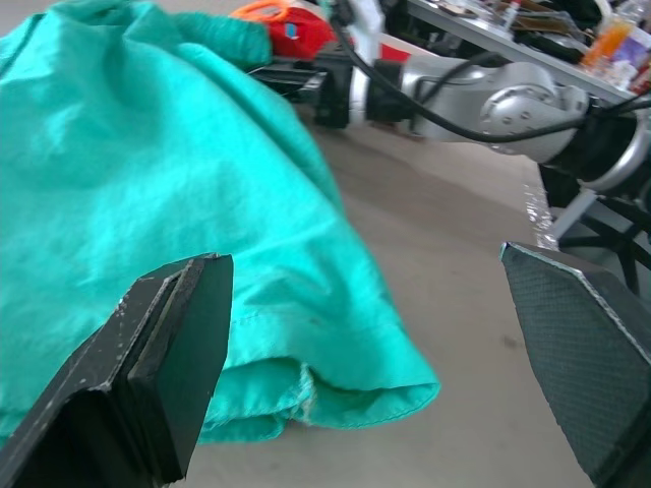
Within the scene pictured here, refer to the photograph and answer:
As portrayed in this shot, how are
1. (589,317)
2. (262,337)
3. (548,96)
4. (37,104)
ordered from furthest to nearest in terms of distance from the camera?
(548,96) > (37,104) > (262,337) > (589,317)

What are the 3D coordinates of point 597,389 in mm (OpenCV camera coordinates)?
(45, 24, 66)

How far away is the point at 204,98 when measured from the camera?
0.22 m

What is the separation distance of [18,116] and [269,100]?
0.13 m

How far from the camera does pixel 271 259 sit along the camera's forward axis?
0.565 feet

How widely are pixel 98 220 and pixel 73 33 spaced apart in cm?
10.9

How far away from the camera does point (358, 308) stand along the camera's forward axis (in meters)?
0.17

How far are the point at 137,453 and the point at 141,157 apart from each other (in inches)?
6.79

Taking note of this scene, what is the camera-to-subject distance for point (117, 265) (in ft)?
0.52

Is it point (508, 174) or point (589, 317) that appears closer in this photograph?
point (589, 317)

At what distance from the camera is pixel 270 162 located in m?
0.20

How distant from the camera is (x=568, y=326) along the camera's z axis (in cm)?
7.4

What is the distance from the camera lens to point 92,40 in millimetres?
215

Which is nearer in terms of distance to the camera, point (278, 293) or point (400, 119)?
point (278, 293)

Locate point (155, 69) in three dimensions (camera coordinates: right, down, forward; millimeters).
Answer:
(-98, -99, 228)

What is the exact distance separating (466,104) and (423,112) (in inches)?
1.24

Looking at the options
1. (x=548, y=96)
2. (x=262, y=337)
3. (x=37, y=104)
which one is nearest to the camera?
(x=262, y=337)

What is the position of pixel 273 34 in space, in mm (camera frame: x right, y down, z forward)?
(-46, -180, 344)

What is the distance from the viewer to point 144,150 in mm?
206

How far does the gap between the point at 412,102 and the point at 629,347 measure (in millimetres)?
256

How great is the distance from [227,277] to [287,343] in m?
0.05

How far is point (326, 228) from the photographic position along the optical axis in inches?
7.24

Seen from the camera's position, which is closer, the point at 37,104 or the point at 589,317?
the point at 589,317
